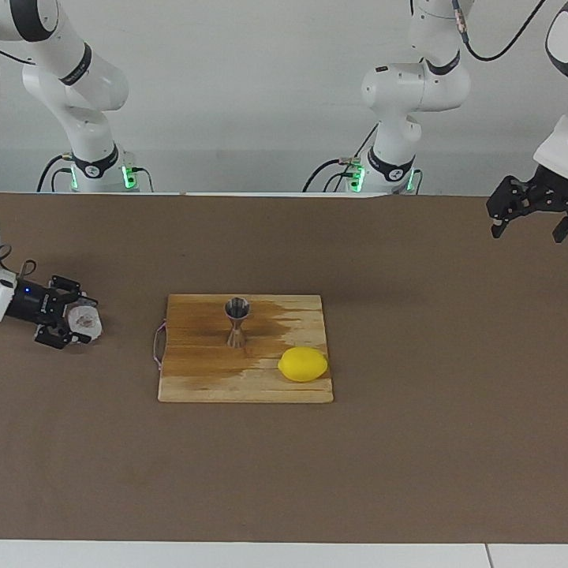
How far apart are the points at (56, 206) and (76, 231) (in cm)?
10.7
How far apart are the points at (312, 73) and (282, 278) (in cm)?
92.1
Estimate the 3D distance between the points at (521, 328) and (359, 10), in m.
1.068
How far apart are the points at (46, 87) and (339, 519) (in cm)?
108.0
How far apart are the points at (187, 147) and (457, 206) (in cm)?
107.5
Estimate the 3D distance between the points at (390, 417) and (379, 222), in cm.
50.1
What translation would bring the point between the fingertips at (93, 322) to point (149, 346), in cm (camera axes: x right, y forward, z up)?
11.8, -1.4, -4.9
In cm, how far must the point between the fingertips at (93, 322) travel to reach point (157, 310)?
13.3
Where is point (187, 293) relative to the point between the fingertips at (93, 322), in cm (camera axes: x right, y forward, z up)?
18.8, 5.2, 5.7
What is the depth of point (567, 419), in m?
0.907
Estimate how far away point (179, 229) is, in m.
1.178
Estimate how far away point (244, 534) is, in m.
0.784
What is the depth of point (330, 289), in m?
1.075
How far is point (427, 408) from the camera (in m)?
0.915
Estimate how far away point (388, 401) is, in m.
0.921
